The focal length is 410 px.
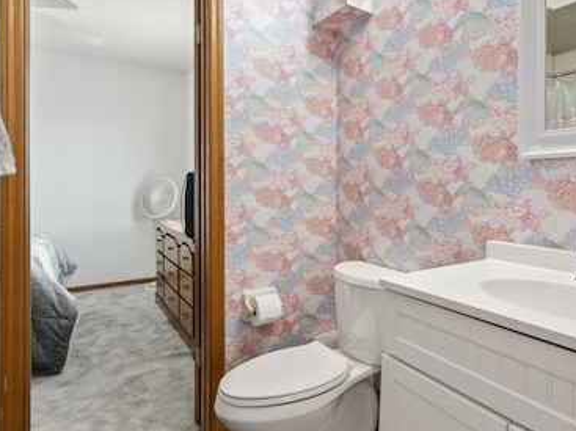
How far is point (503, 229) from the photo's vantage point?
4.09 feet

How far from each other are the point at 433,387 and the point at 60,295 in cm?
232

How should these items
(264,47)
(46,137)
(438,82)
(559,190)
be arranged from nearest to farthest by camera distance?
(559,190)
(438,82)
(264,47)
(46,137)

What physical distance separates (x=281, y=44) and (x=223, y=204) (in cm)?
78

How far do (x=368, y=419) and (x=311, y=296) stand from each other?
2.00ft

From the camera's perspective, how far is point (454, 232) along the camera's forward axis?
1.43 meters

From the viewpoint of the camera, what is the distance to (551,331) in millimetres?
661

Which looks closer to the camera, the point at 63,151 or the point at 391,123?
the point at 391,123

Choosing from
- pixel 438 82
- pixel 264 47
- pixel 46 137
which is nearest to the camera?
pixel 438 82

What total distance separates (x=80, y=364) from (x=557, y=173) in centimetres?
274

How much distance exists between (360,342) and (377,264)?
0.38m

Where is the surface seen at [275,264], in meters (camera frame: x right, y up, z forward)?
(-0.04, -0.22, 1.95)

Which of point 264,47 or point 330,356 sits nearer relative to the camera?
point 330,356

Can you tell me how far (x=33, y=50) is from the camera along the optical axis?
425 centimetres

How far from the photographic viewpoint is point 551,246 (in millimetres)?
1106

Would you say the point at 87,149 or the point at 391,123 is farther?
the point at 87,149

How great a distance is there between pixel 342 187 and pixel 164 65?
10.8ft

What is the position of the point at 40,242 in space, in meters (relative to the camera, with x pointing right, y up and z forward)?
(-1.81, -0.19, 3.48)

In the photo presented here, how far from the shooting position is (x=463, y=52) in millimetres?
1349

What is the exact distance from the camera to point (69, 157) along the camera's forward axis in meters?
4.45

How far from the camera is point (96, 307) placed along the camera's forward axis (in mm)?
3926

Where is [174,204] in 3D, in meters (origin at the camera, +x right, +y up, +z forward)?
(-1.13, 0.12, 4.59)

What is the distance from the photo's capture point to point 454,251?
1.44 meters
